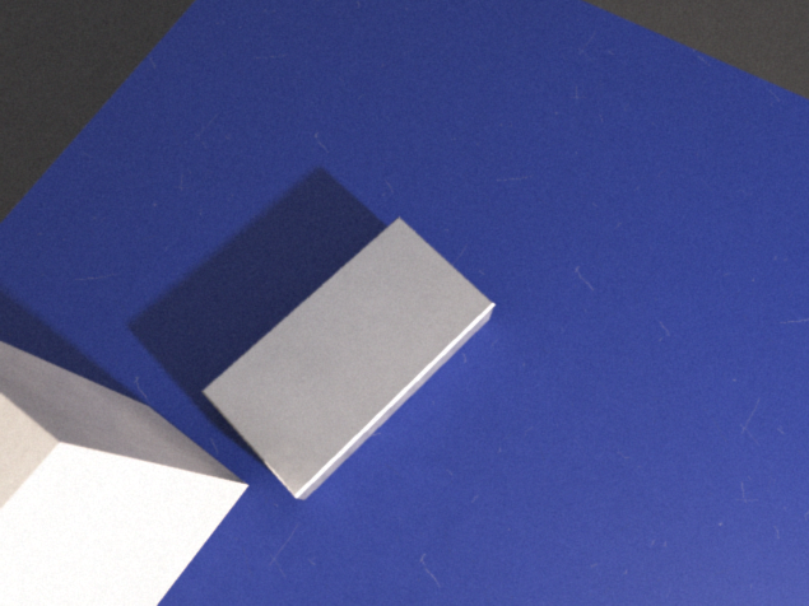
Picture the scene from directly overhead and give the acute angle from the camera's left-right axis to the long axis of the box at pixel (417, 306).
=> About 44°
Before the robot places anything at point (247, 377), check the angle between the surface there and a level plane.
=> About 0°
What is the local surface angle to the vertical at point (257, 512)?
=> About 90°
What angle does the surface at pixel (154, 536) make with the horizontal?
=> About 90°
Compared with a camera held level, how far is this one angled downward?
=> About 71°
